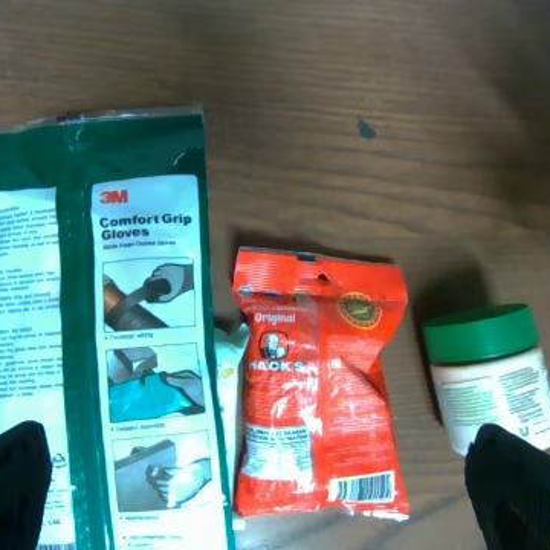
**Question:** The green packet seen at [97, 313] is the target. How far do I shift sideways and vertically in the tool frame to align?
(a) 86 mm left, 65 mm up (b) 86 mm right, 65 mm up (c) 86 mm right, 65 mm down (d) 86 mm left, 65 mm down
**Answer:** (d) 86 mm left, 65 mm down

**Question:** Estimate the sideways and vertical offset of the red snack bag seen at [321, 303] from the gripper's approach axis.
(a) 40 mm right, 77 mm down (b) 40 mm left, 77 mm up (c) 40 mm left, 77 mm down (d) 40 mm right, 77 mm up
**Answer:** (a) 40 mm right, 77 mm down

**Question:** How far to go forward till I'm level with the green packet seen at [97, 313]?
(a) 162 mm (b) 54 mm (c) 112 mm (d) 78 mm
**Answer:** (a) 162 mm

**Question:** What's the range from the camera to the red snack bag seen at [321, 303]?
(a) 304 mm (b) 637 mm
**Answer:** (a) 304 mm

